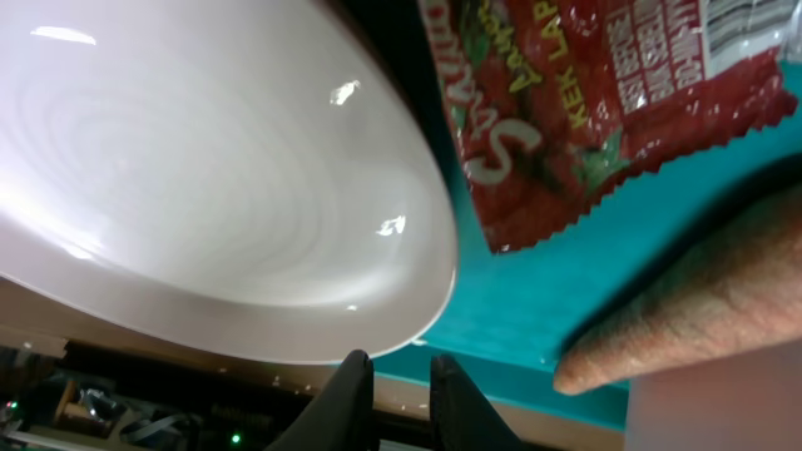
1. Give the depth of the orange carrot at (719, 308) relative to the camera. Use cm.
It's 9.2 cm away.
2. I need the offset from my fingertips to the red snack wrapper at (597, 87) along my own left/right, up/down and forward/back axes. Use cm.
Looks like 3.4 cm to the right, 6.3 cm up and 0.2 cm forward.
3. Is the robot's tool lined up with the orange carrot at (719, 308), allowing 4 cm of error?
No.
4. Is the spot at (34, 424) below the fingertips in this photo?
Yes.
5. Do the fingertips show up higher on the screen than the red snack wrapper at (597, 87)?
No.
